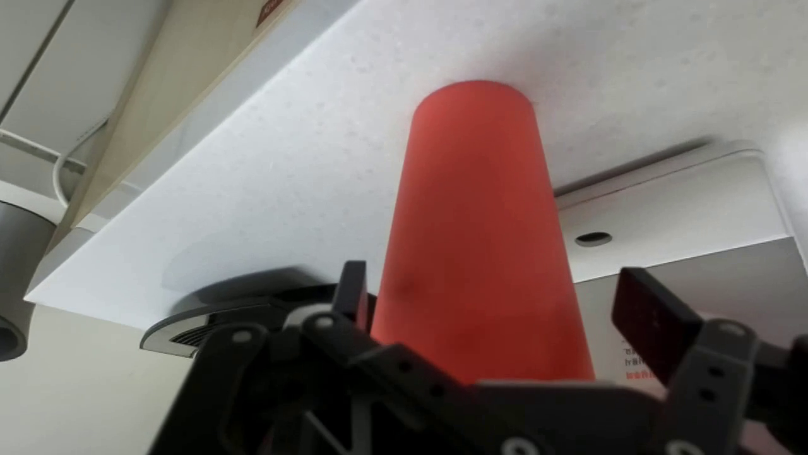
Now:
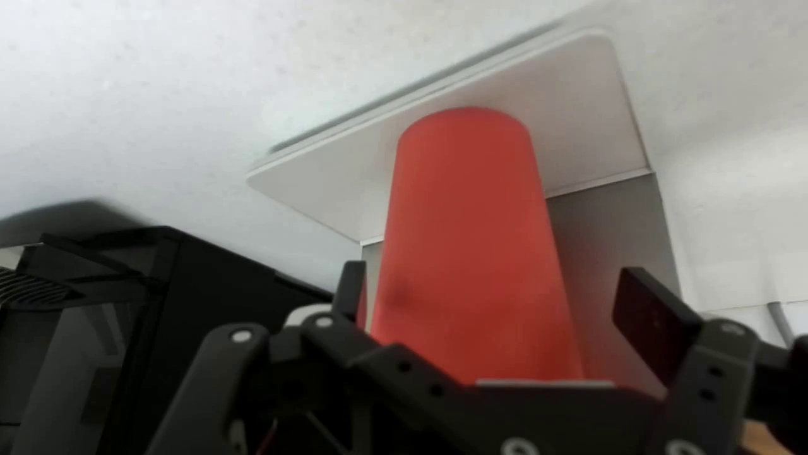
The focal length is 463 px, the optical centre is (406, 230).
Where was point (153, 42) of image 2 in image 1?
[389, 167]
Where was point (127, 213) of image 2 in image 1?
[316, 275]
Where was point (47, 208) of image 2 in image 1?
[257, 273]
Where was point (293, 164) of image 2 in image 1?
hidden
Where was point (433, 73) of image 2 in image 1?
[599, 172]
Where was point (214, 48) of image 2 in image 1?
hidden
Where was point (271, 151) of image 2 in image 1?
hidden
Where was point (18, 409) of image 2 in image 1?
hidden
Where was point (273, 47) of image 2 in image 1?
hidden
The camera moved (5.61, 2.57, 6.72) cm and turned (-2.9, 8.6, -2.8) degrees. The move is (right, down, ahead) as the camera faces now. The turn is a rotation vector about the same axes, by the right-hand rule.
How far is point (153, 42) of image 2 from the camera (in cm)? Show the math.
Match in image 1: (389, 167)
Lens distortion: small
Corrected for the turn = (389, 167) rotated by (2.9, -8.6, 2.8) degrees = (322, 139)
Disparity in x = 322 - 153 = 169 px
Pixels from centre = 322 - 406 = -84 px
Depth = (focal length × move right - pixels from centre × move ahead) / disparity = (463 × 5.61 - (-84) × 6.72) / 169 = (2597.43 - (-564.48)) / 169 = 3161.91 / 169 = 18.7 cm
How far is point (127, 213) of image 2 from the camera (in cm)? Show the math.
Match in image 1: (316, 275)
Lens distortion: small
Corrected for the turn = (316, 275) rotated by (2.9, -8.6, 2.8) degrees = (240, 246)
Disparity in x = 240 - 127 = 113 px
Pixels from centre = 240 - 406 = -166 px
Depth = (focal length × move right - pixels from centre × move ahead) / disparity = (463 × 5.61 - (-166) × 6.72) / 113 = (2597.43 - (-1115.52)) / 113 = 3712.95 / 113 = 32.9 cm
